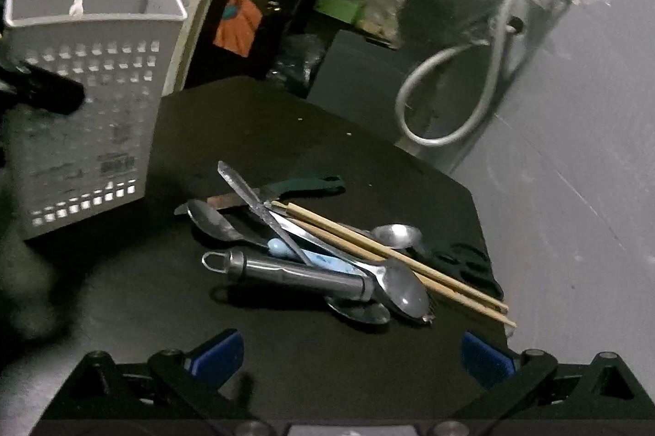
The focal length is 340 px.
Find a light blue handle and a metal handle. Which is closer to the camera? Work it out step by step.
Light blue handle: pixel (328, 261), depth ≈ 24.6 cm
Metal handle: pixel (239, 265), depth ≈ 19.9 cm
Compare the depths: 19.9 < 24.6
Answer: metal handle
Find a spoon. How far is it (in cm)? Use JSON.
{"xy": [407, 297], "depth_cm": 25.8}
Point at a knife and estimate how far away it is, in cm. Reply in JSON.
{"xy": [320, 185], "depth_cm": 34.4}
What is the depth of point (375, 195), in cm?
40.0
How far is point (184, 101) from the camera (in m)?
0.384
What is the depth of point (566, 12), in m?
0.449
